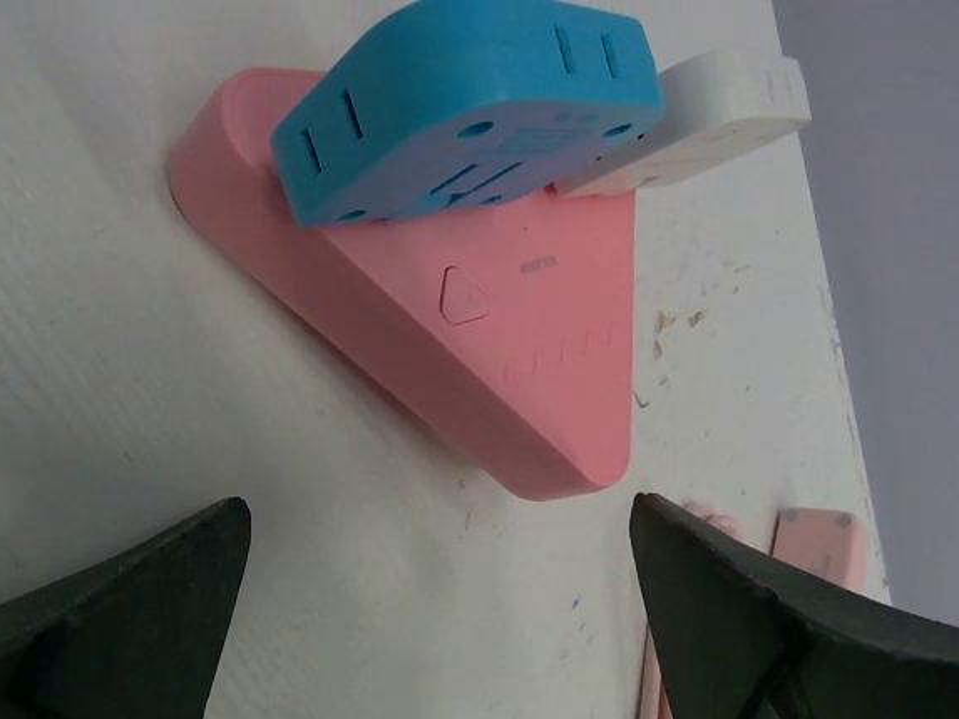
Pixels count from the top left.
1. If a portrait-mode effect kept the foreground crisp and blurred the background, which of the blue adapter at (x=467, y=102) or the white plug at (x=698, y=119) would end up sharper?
the blue adapter
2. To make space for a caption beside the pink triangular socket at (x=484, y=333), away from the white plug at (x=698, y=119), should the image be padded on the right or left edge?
left
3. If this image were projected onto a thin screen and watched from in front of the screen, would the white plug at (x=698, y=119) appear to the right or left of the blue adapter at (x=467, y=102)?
right
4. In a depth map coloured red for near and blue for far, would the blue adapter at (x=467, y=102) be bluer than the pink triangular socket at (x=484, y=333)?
no
